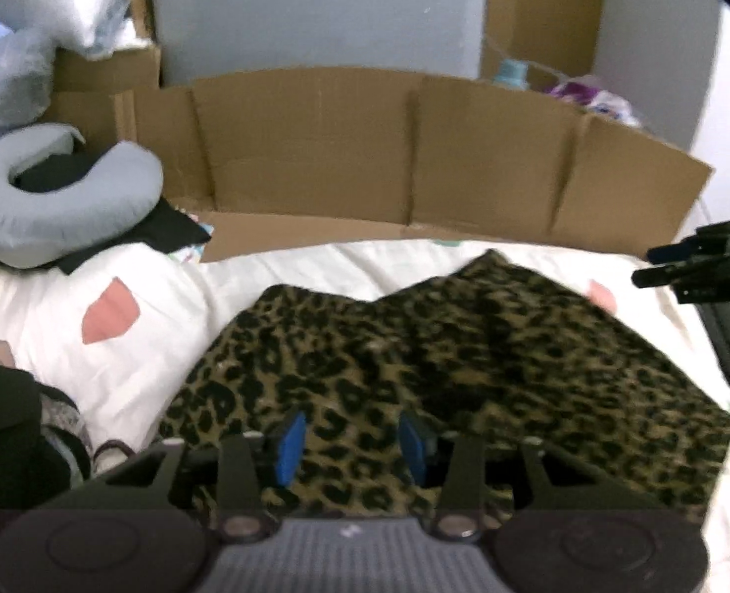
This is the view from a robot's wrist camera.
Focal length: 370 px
### Which has the larger depth value, point 126,248 or point 160,175?
a) point 126,248
b) point 160,175
b

### Which sits closer to the camera, point 406,93 or point 624,477, in this frame?
a) point 624,477
b) point 406,93
a

### Compute the depth of point 44,350 in camera coordinates.
a) 0.120 meters
b) 0.557 meters
c) 0.259 meters
c

### How far from the camera would you say point 530,362 is?
a) 0.868 meters
b) 0.427 meters
c) 0.609 meters
d) 0.300 meters
d

### Depth to point 298,229, please.
a) 0.706 meters
b) 0.499 meters
b

### Distance of point 406,93 relative to point 44,350?
a) 1.123 meters
b) 0.742 meters
c) 0.324 meters
d) 0.490 meters
d

